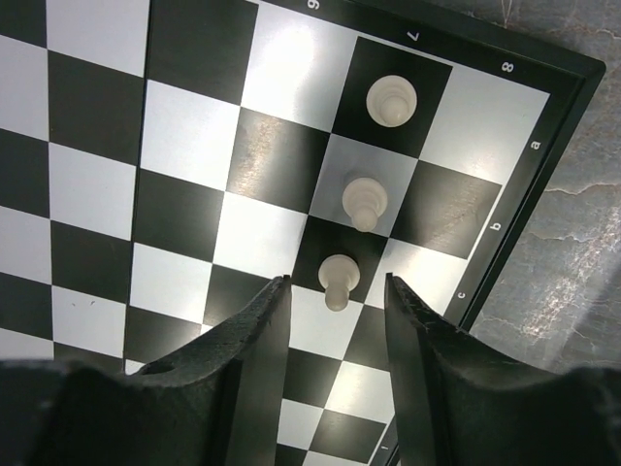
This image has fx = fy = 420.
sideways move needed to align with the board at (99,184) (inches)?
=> 3.5 in left.
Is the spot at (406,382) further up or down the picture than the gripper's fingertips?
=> Down.
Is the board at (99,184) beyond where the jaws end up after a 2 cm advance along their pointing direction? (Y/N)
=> Y.
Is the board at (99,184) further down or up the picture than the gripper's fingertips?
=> Up.
